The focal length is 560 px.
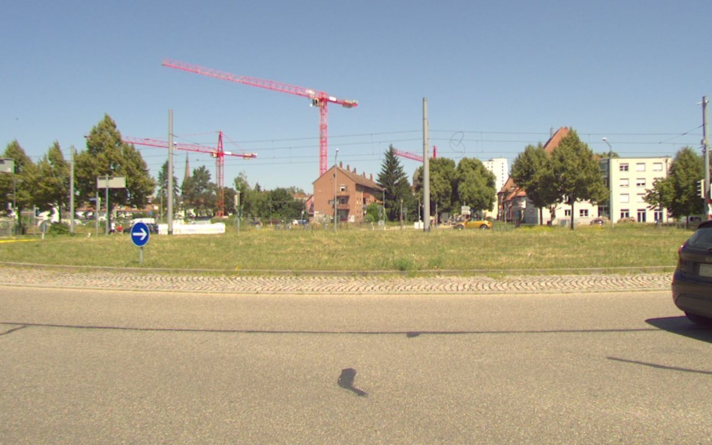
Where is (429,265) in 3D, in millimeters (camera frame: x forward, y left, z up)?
(12180, -1604, -896)

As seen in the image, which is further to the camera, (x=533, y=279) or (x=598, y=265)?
(x=598, y=265)

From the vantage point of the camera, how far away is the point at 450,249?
56.6ft

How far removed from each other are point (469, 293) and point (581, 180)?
60434 mm

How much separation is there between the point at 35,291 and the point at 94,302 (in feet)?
8.19

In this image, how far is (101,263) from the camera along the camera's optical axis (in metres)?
14.5

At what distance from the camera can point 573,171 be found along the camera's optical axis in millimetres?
64836

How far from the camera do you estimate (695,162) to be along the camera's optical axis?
66606 millimetres

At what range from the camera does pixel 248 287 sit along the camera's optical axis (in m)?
10.5

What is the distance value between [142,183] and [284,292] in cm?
6727

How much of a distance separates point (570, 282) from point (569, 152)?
60.2m

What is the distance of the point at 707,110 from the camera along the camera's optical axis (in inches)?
1376

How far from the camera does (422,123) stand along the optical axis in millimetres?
35729

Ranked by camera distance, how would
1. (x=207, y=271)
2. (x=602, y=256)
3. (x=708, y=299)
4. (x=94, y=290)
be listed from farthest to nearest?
(x=602, y=256)
(x=207, y=271)
(x=94, y=290)
(x=708, y=299)

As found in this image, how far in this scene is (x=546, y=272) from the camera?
11.6 meters

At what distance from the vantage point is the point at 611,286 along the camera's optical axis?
32.6ft

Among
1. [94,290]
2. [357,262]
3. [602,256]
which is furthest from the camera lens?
[602,256]

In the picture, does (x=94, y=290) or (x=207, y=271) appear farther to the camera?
(x=207, y=271)

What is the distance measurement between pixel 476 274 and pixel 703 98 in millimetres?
31879

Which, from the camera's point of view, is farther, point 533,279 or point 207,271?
point 207,271

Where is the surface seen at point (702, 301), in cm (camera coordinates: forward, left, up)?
(584, -364, -81)

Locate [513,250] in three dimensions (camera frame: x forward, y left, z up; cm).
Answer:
(1693, -479, -81)

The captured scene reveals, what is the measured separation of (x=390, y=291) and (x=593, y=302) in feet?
10.9
